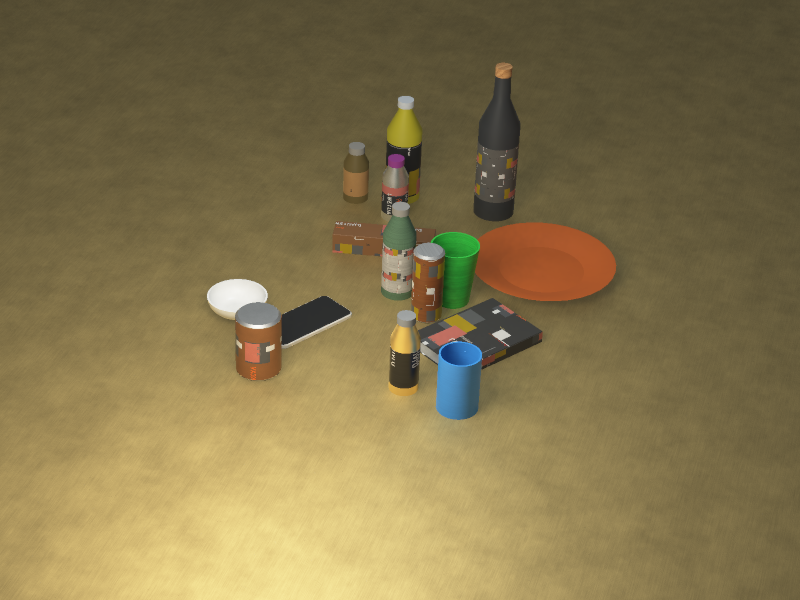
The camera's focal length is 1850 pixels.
Operator: what depth is the cup seen at (458, 267) at
[cm]
Robot: 313
Operator: Depth reading at the phone seen at (311, 320)? [cm]
Robot: 313
Operator: From where this photo was taken, how far away is the book seen at (482, 332)? [cm]
Robot: 309
